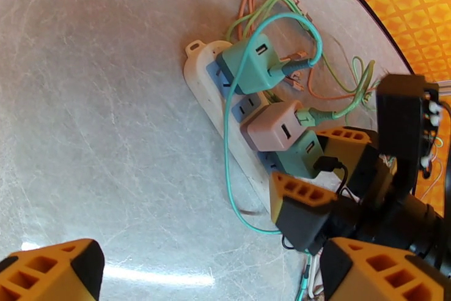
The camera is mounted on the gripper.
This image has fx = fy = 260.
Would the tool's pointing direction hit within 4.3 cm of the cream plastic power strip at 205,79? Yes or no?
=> Yes.
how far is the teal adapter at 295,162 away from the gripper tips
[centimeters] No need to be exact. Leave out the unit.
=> 14
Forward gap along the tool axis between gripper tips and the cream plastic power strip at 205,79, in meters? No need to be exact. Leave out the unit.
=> 0.15
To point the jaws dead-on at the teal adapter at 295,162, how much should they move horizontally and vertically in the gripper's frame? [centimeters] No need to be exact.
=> 7 to the right / 4 down
